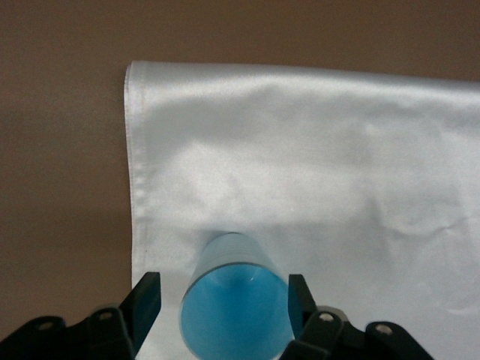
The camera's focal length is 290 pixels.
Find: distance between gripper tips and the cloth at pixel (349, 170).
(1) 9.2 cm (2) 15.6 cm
2

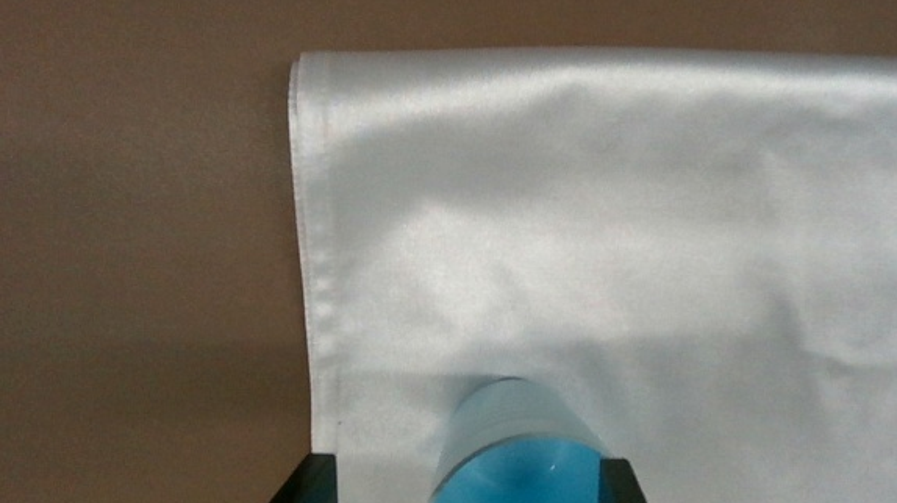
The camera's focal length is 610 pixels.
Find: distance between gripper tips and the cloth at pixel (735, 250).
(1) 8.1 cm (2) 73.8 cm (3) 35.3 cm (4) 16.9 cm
4

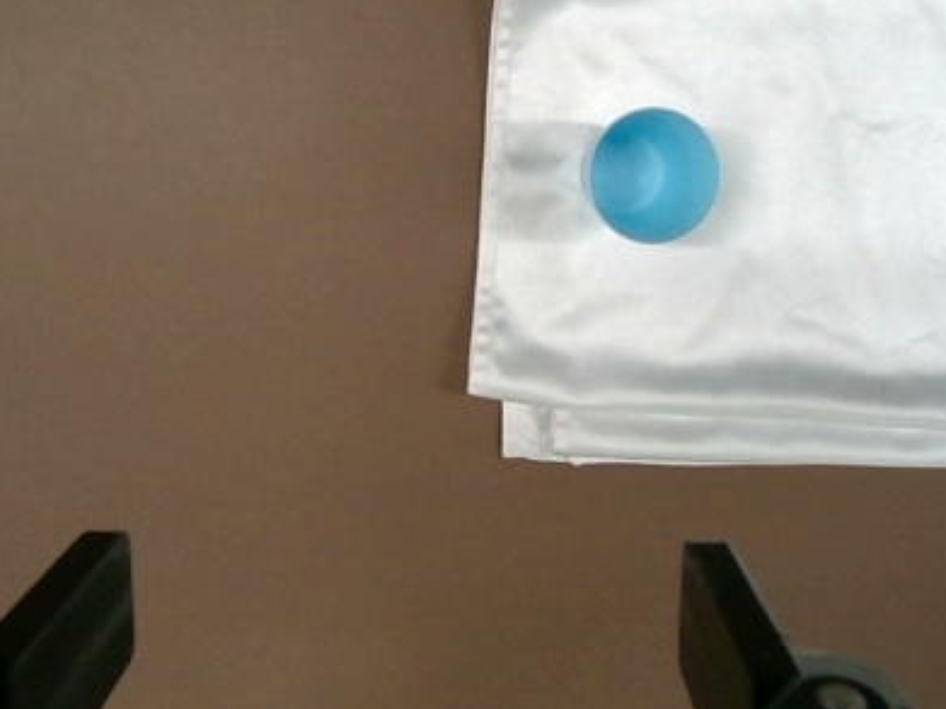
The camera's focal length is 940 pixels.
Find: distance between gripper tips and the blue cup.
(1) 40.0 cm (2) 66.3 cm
1

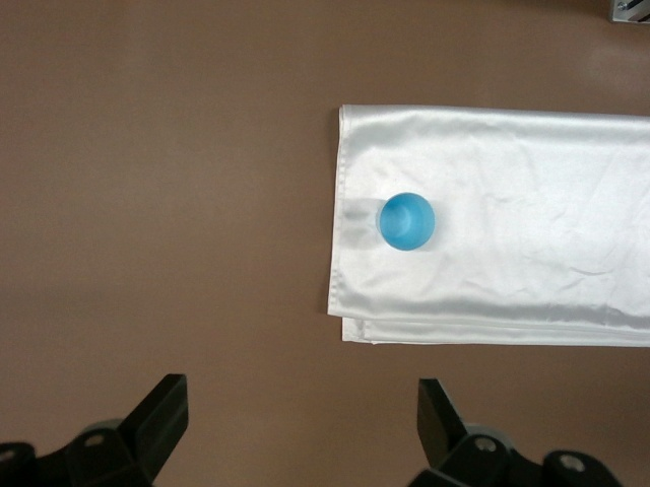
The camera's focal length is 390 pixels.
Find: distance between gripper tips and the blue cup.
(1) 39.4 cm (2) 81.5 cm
1

